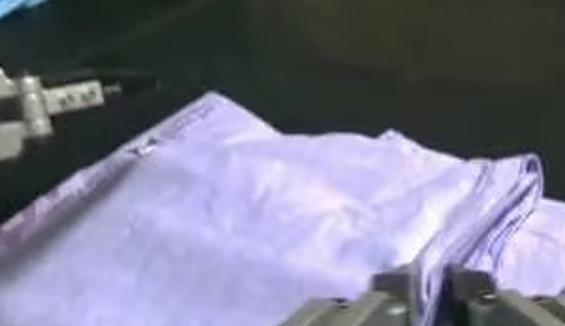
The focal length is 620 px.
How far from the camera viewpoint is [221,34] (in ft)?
2.06

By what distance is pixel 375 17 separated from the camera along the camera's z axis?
0.57 m

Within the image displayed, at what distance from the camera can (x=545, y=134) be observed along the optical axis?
1.137 ft

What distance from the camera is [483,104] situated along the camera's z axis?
1.290ft

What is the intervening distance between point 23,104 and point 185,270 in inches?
3.76

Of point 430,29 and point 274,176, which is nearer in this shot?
point 274,176

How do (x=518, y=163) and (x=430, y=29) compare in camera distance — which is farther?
(x=430, y=29)

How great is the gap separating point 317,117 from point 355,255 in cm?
18.8

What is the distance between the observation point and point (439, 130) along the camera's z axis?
1.248 feet

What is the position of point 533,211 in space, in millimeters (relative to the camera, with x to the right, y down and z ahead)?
(113, 22, 266)

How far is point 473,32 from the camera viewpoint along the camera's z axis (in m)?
0.49

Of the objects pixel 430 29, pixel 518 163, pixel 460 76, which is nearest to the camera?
pixel 518 163

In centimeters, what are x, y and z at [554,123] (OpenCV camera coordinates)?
(16.5, -2.4, 35.3)

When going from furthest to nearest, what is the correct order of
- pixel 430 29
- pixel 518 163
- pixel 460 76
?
1. pixel 430 29
2. pixel 460 76
3. pixel 518 163

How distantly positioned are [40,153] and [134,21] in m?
0.28

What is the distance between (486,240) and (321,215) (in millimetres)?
73

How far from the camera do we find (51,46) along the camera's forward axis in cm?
72.6

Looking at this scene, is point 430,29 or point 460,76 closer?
point 460,76

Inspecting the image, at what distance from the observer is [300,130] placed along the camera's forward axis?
1.399 feet

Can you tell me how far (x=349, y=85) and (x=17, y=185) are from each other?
0.24m

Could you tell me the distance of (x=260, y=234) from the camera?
10.59 inches

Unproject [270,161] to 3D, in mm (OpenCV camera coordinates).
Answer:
(-4, -1, 295)

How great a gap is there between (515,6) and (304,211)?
0.34m
